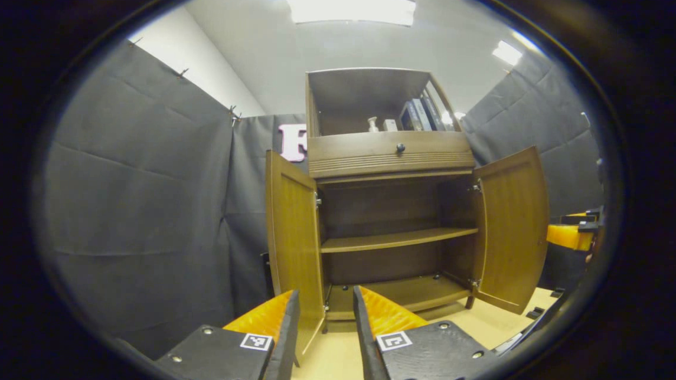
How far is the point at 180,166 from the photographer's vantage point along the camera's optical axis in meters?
0.704

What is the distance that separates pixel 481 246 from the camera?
1.580ft

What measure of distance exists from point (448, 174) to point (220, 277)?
120.1 cm

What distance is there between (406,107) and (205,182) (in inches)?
46.21

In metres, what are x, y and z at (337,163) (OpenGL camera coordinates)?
(-0.001, 0.096, -0.588)

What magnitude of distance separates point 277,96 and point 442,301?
3405 mm

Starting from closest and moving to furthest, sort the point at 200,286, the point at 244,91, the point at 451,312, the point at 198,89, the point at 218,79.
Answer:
the point at 451,312 → the point at 200,286 → the point at 198,89 → the point at 218,79 → the point at 244,91

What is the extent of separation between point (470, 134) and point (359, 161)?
127.8cm

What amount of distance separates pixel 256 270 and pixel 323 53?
2.802 metres

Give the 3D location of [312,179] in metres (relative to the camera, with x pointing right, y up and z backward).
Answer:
(-0.074, 0.036, -0.545)

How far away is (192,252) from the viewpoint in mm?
659

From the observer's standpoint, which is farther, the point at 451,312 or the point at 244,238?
the point at 244,238

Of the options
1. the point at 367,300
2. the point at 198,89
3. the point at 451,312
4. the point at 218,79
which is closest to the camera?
the point at 367,300

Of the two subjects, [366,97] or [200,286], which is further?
[366,97]

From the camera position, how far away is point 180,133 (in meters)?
0.706

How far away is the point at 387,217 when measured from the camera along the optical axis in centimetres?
87.3

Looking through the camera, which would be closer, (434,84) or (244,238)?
(434,84)

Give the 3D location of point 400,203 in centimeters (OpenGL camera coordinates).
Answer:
(30.6, -7.4, -88.3)

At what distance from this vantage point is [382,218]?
873mm

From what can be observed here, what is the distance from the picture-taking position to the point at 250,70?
6.425 feet

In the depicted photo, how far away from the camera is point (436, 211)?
2.864ft

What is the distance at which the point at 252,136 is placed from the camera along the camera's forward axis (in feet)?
4.151

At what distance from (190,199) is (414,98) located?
1.370 m
